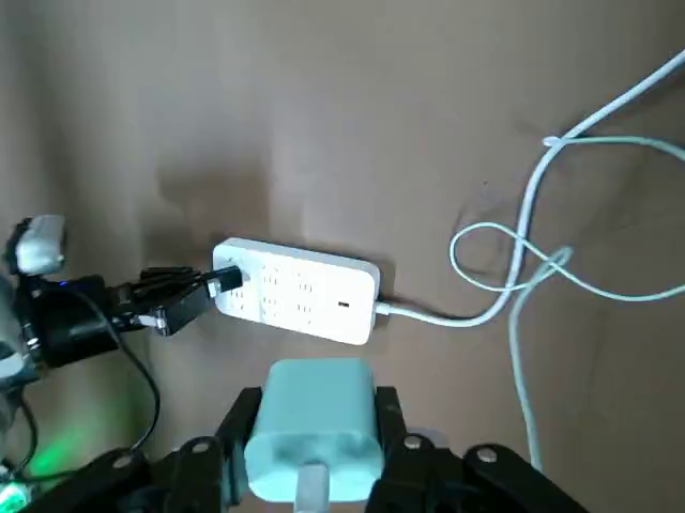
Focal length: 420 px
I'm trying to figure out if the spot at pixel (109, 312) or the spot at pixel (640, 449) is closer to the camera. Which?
spot at pixel (109, 312)
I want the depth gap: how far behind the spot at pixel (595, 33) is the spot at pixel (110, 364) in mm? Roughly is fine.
287
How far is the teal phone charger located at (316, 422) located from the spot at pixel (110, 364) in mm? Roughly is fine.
591
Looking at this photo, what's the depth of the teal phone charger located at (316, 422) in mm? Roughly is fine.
129
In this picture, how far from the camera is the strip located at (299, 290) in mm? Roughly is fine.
438
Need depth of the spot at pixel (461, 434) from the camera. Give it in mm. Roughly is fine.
484
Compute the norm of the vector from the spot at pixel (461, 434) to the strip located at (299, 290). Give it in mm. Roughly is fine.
258
